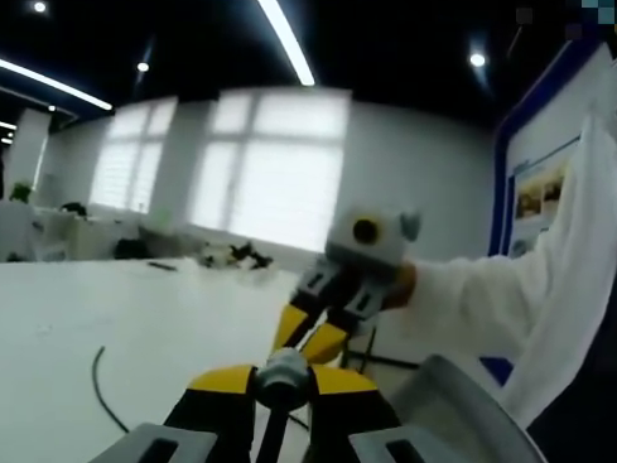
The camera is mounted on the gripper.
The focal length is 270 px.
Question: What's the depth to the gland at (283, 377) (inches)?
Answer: 3.6 in

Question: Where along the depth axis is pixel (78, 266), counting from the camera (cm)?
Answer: 83.1 cm

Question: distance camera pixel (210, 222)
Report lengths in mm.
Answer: 2787 mm

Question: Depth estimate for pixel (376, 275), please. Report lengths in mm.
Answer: 252 mm

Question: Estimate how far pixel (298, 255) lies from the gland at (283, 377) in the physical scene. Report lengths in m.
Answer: 2.514 m

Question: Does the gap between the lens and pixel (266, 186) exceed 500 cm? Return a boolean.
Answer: False

